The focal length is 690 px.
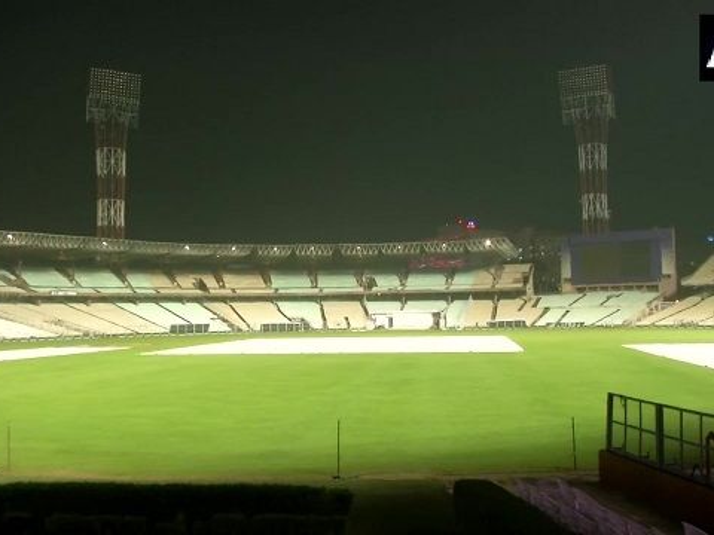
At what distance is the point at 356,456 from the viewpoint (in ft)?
52.4

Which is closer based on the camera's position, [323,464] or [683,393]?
[323,464]

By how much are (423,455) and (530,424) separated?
4822 mm

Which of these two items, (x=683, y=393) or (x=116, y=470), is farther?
(x=683, y=393)

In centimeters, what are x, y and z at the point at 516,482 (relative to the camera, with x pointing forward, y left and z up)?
(1114, -261, -351)

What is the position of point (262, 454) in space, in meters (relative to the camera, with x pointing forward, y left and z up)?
(16.51, 2.24, -4.45)

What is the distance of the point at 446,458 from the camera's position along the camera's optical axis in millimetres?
15603

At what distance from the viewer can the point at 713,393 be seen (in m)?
24.2

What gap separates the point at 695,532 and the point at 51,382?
30742 mm

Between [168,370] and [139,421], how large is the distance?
15469 mm

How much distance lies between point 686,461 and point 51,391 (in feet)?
80.8

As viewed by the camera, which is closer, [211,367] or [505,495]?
[505,495]

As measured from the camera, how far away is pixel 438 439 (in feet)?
58.0

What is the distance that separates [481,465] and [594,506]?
5923 mm

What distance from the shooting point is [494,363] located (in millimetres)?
36985

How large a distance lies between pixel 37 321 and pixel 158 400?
5526 cm

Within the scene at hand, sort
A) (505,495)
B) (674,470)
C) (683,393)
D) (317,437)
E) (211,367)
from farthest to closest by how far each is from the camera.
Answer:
(211,367) → (683,393) → (317,437) → (674,470) → (505,495)

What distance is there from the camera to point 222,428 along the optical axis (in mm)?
19838

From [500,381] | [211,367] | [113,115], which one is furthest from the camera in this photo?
[113,115]

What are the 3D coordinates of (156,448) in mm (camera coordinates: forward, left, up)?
(17349, 4975, -4505)

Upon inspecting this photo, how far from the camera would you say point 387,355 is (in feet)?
142

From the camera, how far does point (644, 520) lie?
9420 mm

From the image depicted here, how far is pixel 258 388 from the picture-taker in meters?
28.4
